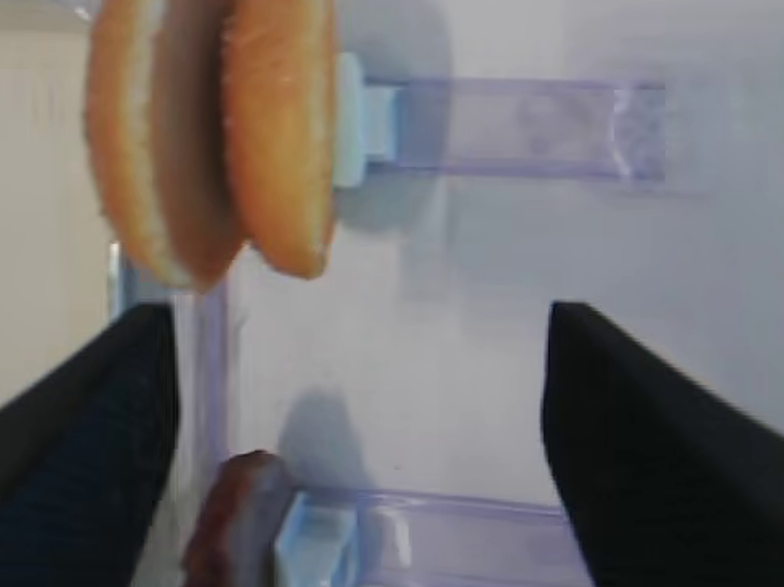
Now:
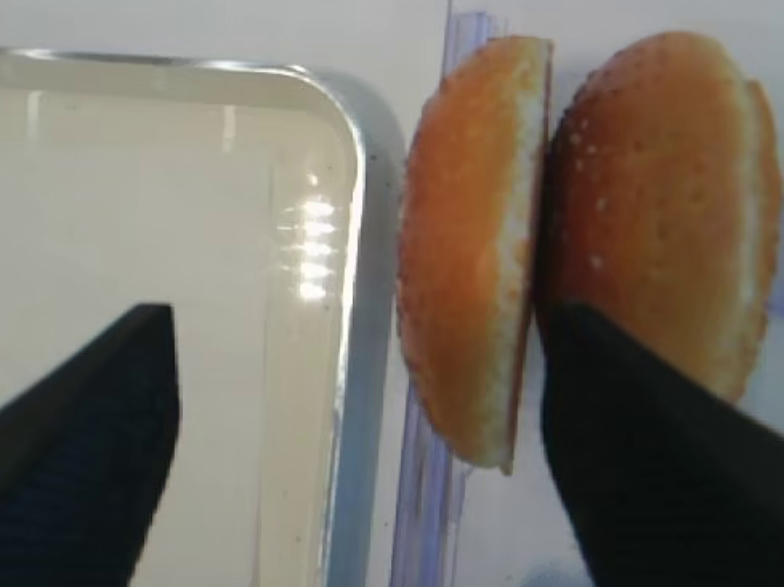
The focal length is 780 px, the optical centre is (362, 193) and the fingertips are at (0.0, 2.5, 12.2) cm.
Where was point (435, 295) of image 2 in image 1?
[99, 151]
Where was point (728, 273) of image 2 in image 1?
[300, 118]
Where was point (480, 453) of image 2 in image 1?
[163, 272]
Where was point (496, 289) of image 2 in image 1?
[126, 139]
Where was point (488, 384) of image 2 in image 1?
[142, 213]
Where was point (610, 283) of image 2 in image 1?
[234, 135]
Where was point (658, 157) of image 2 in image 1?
[257, 36]
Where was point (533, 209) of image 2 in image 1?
[159, 81]
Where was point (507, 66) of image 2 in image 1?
out of view
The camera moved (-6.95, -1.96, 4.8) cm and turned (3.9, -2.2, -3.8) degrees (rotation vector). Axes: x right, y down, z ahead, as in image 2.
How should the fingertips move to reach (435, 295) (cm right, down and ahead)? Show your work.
Same point in image 1: (99, 151)
Lens distortion: small
Corrected for the turn = (99, 151) rotated by (-3.9, 2.2, 3.8) degrees = (134, 188)
Shift in x = 134 - 435 = -301 px
Pixels from centre = 134 - 362 = -228 px
Depth = (focal length × move right - pixels from centre × move ahead) / shift = (780 × (-6.95) - (-228) × 4.8) / (-301) = (-5421 - (-1094.4)) / (-301) = -4326.6 / (-301) = 14.4 cm
Right of the camera = (x - centre x) × depth / focal length = (435 - 362) × 14.4 / 780 = 1.3 cm
Down from the camera = (y - centre y) × depth / focal length = (295 - 193) × 14.4 / 780 = 1.9 cm
From the fingertips = (right, down, depth) - fingertips = (1.3, 1.9, 14.4) - (0.0, 2.5, 12.2) = (1.3, -0.6, 2.2) cm
If I closed now, would that point be between the fingertips? no
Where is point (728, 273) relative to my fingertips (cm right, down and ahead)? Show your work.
Same point in image 1: (300, 118)
Lens distortion: small
Corrected for the turn = (300, 118) rotated by (-3.9, 2.2, 3.8) degrees = (334, 168)
Shift in x = 334 - 728 = -394 px
Pixels from centre = 334 - 362 = -28 px
Depth = (focal length × move right - pixels from centre × move ahead) / shift = (780 × (-6.95) - (-28) × 4.8) / (-394) = (-5421 - (-134.4)) / (-394) = -5286.6 / (-394) = 13.4 cm
Right of the camera = (x - centre x) × depth / focal length = (728 - 362) × 13.4 / 780 = 6.3 cm
Down from the camera = (y - centre y) × depth / focal length = (273 - 193) × 13.4 / 780 = 1.4 cm
From the fingertips = (right, down, depth) - fingertips = (6.3, 1.4, 13.4) - (0.0, 2.5, 12.2) = (6.3, -1.1, 1.2) cm
If I closed now, would that point be between the fingertips? no
